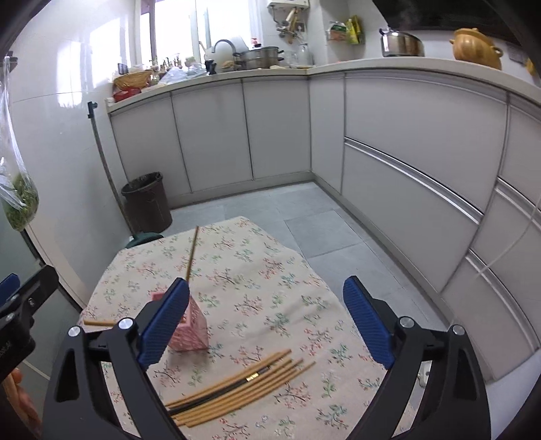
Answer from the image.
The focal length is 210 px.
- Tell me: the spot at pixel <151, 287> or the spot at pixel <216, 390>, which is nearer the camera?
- The spot at pixel <216, 390>
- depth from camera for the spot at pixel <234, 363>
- 29.3 centimetres
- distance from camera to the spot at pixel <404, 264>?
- 68.9 centimetres
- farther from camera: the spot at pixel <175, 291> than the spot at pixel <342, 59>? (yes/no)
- No
